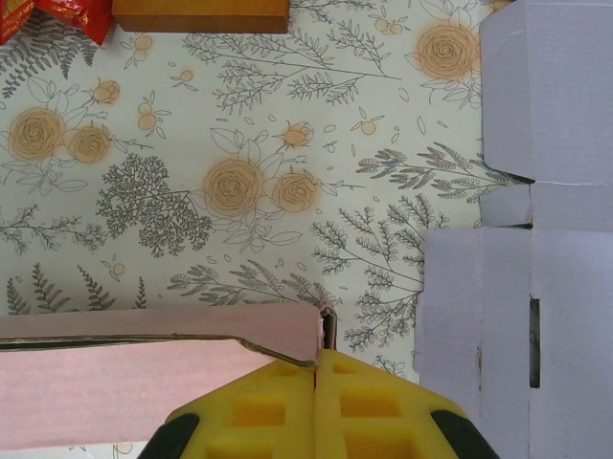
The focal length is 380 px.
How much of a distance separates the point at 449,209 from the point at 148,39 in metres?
0.242

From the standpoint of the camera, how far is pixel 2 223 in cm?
25.1

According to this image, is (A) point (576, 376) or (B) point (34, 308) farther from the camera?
(B) point (34, 308)

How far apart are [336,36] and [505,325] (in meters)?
0.217

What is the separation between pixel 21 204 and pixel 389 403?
0.931 feet

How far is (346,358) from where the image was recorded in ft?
0.283

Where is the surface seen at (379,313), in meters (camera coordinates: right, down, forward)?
(0.043, 0.052, 0.230)

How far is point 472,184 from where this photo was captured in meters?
0.240

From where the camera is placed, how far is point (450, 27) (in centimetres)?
25.8

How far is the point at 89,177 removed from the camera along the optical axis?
253mm

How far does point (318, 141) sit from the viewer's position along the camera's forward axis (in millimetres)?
249

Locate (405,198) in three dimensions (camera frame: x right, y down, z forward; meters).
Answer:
(0.062, -0.020, 0.240)

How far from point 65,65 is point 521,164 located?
319 millimetres

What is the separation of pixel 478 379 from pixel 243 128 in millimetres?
212

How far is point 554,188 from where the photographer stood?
221 mm

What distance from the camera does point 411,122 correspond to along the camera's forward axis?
248mm

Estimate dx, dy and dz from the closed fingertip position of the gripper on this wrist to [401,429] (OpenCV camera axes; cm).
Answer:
(1.4, -0.4, -3.4)

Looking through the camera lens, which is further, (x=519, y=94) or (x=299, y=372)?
(x=519, y=94)

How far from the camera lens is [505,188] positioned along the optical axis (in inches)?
9.01

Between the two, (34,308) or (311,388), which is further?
(34,308)

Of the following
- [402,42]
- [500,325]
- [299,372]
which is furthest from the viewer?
[402,42]

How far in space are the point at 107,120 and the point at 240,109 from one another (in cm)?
9.4

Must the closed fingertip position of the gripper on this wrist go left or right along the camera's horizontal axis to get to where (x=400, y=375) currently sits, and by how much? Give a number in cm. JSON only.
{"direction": "right", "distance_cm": 5.4}

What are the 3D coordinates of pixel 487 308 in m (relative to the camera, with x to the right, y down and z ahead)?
(0.101, 0.045, 0.210)

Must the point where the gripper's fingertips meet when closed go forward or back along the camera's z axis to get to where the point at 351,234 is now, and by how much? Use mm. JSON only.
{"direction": "forward", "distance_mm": 145}

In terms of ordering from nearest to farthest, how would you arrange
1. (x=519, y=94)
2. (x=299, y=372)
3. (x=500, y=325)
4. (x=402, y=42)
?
(x=299, y=372) < (x=500, y=325) < (x=519, y=94) < (x=402, y=42)

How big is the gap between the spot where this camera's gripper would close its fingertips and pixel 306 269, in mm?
144
